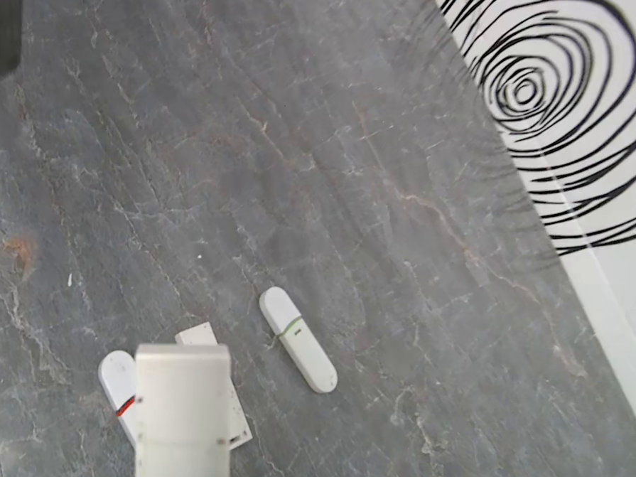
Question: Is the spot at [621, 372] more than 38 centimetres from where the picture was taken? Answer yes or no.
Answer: Yes.

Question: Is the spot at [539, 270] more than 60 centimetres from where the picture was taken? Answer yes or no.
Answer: No.

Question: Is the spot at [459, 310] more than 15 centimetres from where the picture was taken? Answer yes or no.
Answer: Yes.

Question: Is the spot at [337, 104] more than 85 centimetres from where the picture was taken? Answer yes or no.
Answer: No.

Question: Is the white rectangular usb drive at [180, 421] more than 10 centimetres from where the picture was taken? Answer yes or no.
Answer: No.

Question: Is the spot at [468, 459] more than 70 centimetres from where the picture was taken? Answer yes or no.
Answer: No.

